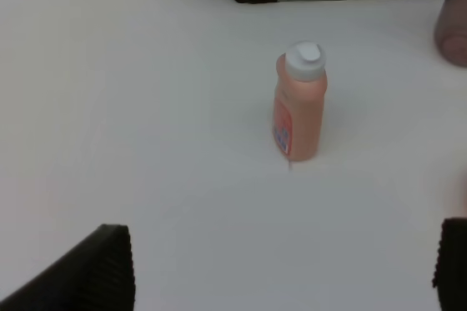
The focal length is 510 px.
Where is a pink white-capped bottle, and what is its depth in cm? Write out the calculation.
Location: (300, 112)
Edges: (274, 100), (323, 103)
Apparent size = sqrt((323 - 274)**2 + (103 - 100)**2) = 49 px
Physical size ~ 3.8 cm
Distance from the camera = focal length * physical size / apparent size = 510 * 3.8 / 49 = 39.6 cm
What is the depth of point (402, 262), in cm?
37.5
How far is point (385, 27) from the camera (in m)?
0.510
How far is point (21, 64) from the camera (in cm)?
47.9
